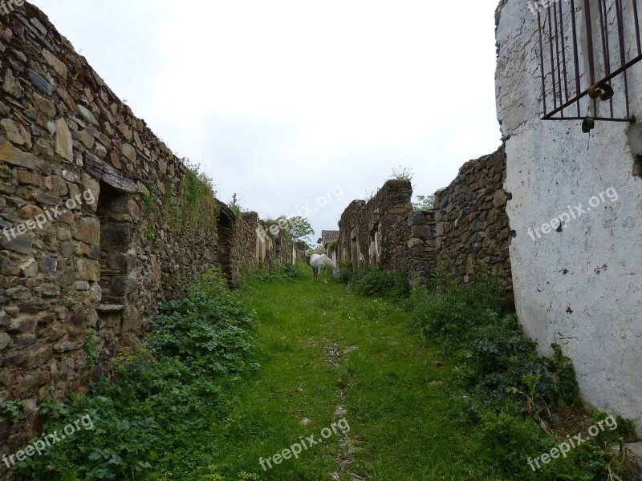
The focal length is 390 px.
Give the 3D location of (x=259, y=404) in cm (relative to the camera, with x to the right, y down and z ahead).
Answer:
(-60, 159, 380)

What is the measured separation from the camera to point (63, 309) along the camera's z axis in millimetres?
3137

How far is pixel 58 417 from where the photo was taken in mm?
2844

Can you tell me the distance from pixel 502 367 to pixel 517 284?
3.16 ft

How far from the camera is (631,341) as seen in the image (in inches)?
111

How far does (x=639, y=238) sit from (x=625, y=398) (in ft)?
3.88

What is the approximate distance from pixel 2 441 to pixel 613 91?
187 inches

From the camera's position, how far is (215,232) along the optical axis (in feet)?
28.5

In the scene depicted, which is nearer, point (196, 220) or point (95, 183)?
point (95, 183)

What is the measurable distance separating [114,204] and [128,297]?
40.8 inches

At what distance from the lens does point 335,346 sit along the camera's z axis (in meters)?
5.65

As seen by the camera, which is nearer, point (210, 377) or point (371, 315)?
point (210, 377)

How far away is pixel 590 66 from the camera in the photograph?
9.66 ft

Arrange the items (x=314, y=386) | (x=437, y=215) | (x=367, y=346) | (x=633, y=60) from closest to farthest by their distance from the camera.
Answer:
(x=633, y=60) < (x=314, y=386) < (x=367, y=346) < (x=437, y=215)

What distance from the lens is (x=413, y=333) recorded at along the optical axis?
5754mm

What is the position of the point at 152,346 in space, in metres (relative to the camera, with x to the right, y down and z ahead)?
(-1.91, 1.21, 4.45)

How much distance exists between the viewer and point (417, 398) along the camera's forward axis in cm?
378

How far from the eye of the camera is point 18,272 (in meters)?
2.67

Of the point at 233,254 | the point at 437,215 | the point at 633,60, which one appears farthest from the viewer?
the point at 233,254

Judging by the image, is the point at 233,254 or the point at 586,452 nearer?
the point at 586,452

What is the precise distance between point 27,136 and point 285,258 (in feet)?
62.6

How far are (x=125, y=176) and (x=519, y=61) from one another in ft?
14.7

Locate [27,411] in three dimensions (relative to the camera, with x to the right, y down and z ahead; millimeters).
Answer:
(-2000, 1168, 2670)
